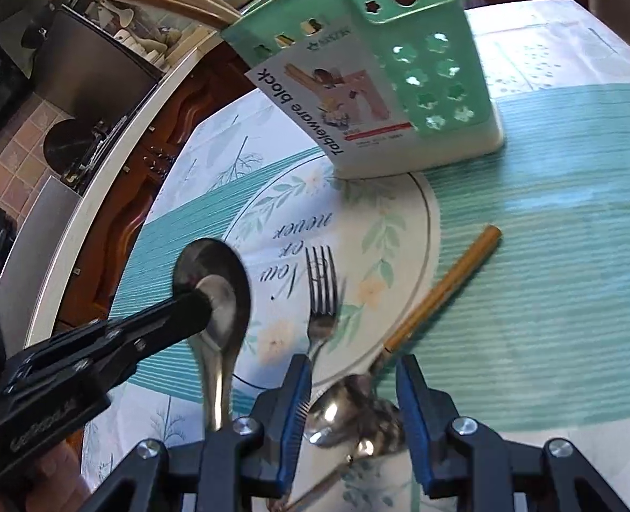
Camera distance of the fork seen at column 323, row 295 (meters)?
0.205m from the camera.
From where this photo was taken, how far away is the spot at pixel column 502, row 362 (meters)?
0.127m.
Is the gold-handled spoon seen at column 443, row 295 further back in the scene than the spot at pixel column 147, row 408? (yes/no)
No
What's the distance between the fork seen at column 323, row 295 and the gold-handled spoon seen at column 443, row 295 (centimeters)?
They're about 7.8cm apart.
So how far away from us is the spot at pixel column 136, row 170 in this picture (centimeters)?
Maybe 62.6cm.
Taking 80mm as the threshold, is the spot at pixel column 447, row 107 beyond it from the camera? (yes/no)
Yes
